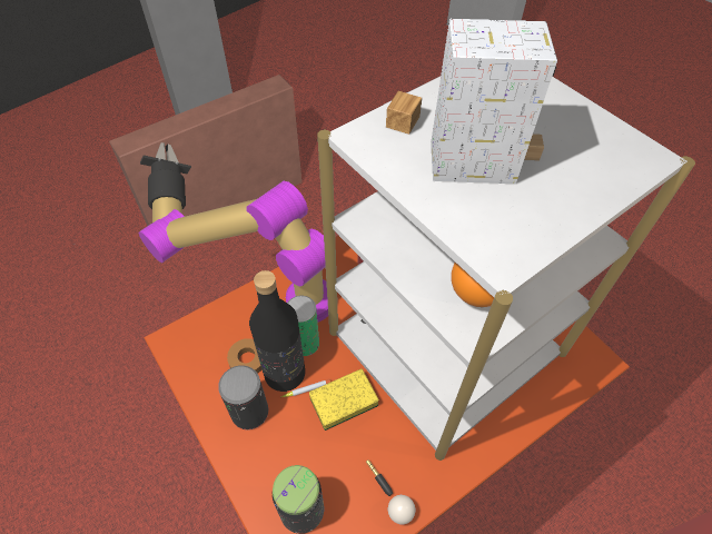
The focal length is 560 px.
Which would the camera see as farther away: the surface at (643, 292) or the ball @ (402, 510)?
The surface at (643, 292).

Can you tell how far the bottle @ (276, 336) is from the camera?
About 86 centimetres.

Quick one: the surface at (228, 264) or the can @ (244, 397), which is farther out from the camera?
The surface at (228, 264).

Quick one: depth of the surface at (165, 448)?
About 180 centimetres.

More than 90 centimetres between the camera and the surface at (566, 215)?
No.

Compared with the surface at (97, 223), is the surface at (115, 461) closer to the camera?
Yes.

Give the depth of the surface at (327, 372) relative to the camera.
About 104 centimetres.

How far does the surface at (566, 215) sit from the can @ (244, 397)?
About 55 centimetres.

